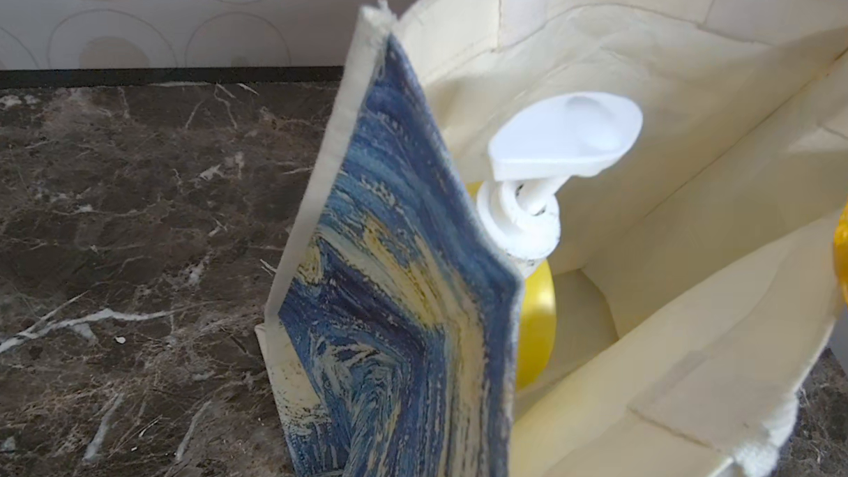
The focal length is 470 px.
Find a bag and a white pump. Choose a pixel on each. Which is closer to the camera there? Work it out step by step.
Bag: at (757, 151), depth ≈ 29.4 cm
White pump: at (571, 134), depth ≈ 13.0 cm
Comparison: 13.0 < 29.4
Answer: white pump
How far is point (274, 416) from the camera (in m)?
0.347
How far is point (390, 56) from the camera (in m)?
0.119
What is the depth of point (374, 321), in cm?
19.6
